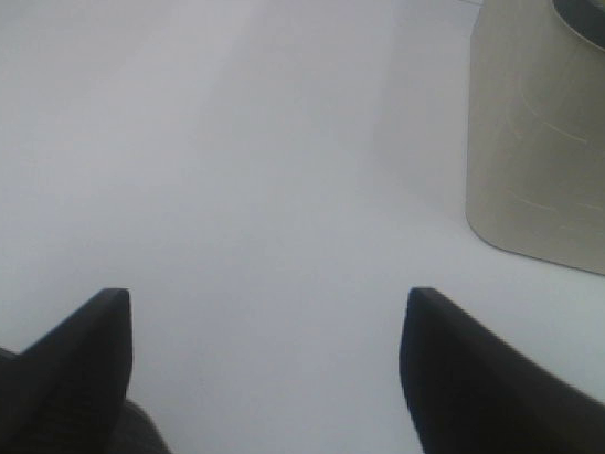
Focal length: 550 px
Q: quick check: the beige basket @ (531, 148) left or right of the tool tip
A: Relative to my fingers, the beige basket @ (531, 148) is on my right.
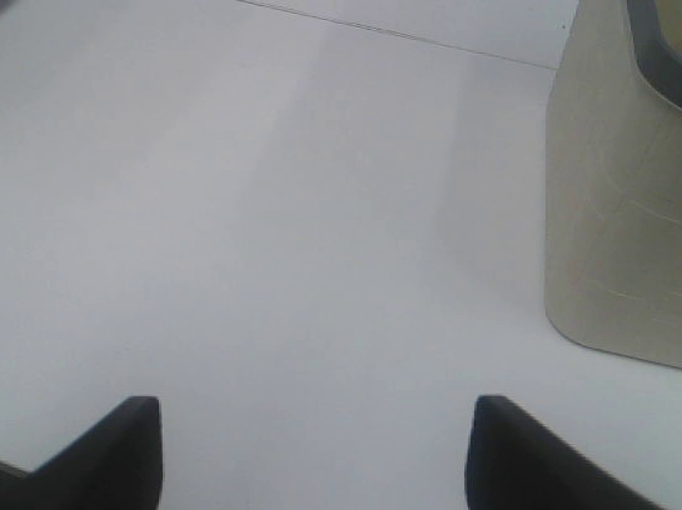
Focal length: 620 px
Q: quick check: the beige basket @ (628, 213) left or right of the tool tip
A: Relative to my fingers, the beige basket @ (628, 213) is on my right.
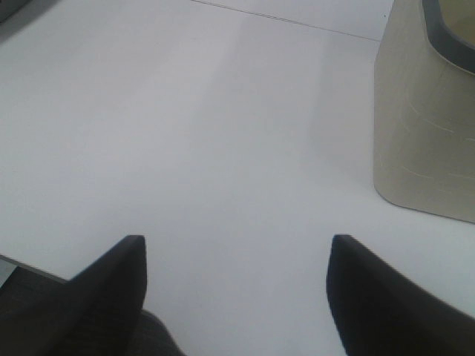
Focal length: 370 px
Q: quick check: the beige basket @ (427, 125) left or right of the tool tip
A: Relative to my fingers, the beige basket @ (427, 125) is on my right.
